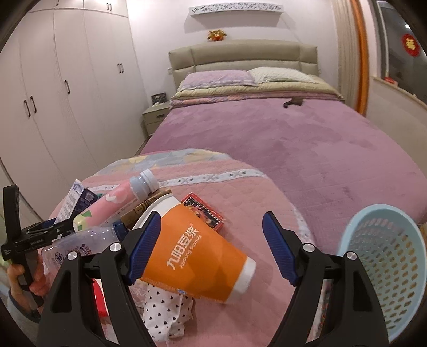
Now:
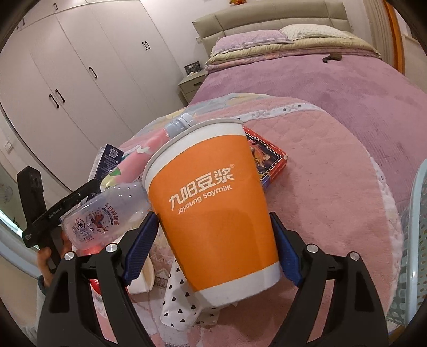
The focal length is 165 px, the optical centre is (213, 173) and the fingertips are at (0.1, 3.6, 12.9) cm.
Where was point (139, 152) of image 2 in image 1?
[107, 199]
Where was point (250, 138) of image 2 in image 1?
[197, 204]
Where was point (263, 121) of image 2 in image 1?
[211, 185]
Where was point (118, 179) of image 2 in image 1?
[89, 220]
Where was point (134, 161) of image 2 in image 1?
[103, 208]
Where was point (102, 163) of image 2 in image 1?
[77, 205]
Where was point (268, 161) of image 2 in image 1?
[210, 224]
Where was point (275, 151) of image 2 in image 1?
[216, 217]
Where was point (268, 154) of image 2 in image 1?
[210, 218]
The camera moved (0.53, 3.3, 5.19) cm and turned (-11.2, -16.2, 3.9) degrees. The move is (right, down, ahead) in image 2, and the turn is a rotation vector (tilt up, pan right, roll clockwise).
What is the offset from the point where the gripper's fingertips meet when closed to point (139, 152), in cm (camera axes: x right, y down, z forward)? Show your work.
Same point in image 1: (107, 199)
Lens distortion: too large to triangulate
Estimated depth ≈ 20.5 cm
Right of the camera ≈ -10.0 cm
Down from the camera ≈ -2.8 cm
From the fingertips = (right, down, depth) − fingertips = (-10.0, -2.8, 20.5) − (0.1, 3.6, 12.9) = (-10.1, -6.4, 7.6) cm
Would the fingertips close on that exact spot? no
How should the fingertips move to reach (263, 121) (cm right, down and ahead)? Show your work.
Same point in image 1: (211, 185)
Lens distortion: too large to triangulate
Estimated depth ≈ 20.2 cm
Right of the camera ≈ 6.5 cm
Down from the camera ≈ -6.8 cm
From the fingertips = (right, down, depth) − fingertips = (6.5, -6.8, 20.2) − (0.1, 3.6, 12.9) = (6.4, -10.4, 7.3) cm
Would the fingertips close on that exact spot? no
